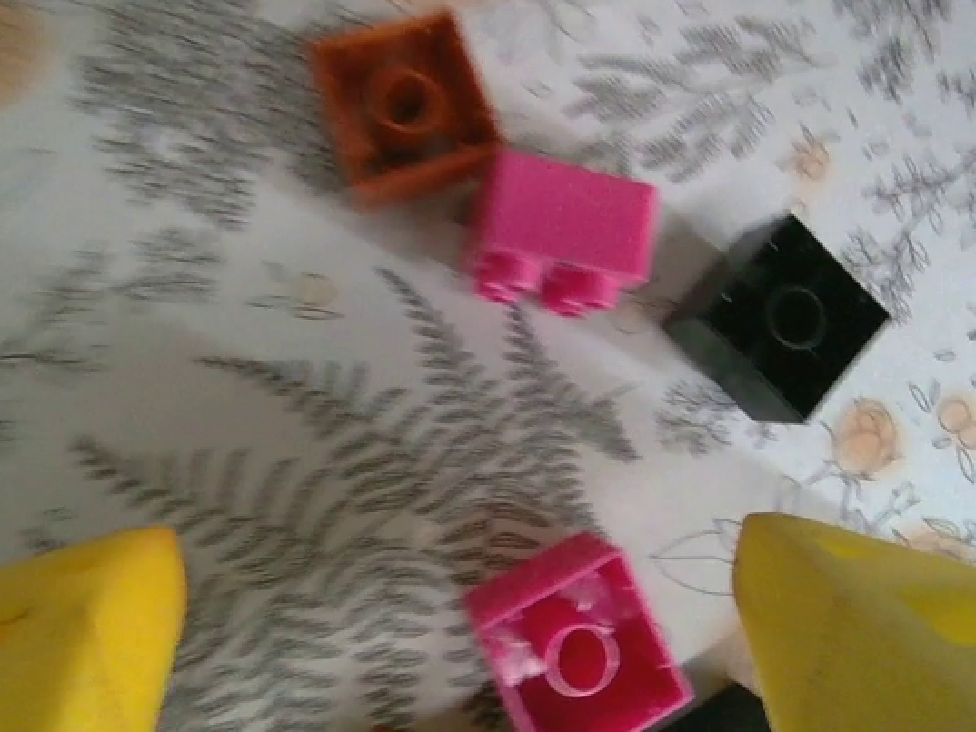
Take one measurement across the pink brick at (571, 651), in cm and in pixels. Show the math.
True size ≈ 3.1 cm
Edges: (498, 687), (650, 613)
Apparent size = sqrt((650 - 498)^2 + (687 - 613)^2) = 169 px
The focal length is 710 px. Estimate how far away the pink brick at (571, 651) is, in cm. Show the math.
Depth = focal length * true size / apparent size = 710 * 3.1 / 169 = 13.0 cm
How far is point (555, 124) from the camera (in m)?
0.169
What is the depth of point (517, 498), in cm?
15.6
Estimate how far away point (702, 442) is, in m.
0.164
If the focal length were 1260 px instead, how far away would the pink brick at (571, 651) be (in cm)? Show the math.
Depth = focal length * true size / apparent size = 1260 * 3.1 / 169 = 23.1 cm
